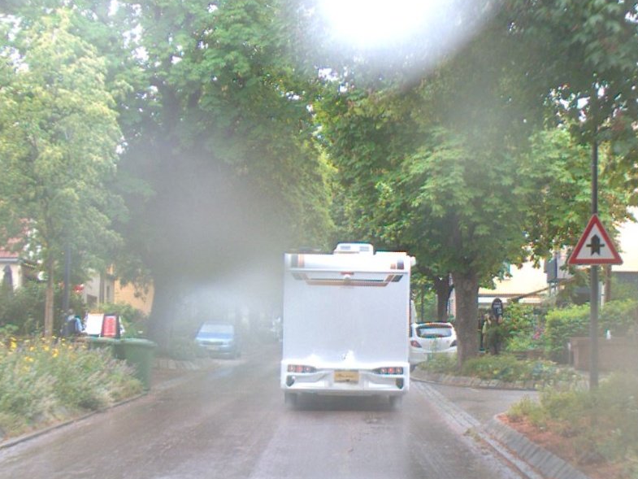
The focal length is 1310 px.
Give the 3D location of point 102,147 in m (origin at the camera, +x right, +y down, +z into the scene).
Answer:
(-3.98, -1.61, 24.55)

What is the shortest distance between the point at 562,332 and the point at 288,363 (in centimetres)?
2232

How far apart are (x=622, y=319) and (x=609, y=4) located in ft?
104

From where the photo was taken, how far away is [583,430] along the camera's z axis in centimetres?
1421

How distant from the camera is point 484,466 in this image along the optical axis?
1416cm

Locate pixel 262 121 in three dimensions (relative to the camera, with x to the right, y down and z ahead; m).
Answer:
(-1.58, -3.12, 37.03)

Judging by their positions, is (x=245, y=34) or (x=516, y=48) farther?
(x=245, y=34)

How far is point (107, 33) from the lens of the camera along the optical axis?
115 feet

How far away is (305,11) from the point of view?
15.3 metres

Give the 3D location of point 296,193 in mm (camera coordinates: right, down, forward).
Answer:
(-721, -1384, 42424)

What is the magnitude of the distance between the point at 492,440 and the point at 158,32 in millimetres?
23629

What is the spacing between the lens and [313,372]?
2229 cm

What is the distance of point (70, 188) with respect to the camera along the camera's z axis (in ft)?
79.4

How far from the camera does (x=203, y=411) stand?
72.8 feet

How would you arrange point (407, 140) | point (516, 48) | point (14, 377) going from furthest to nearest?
point (407, 140), point (14, 377), point (516, 48)

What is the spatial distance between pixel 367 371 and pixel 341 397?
0.63 meters

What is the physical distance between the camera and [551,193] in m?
32.5

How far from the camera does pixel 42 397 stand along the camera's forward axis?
18.8 meters

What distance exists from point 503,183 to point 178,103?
1304 cm

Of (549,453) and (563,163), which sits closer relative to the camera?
(549,453)

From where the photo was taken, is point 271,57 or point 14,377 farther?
point 271,57

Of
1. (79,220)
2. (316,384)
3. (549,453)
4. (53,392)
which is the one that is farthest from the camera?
(79,220)

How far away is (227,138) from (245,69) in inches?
94.2
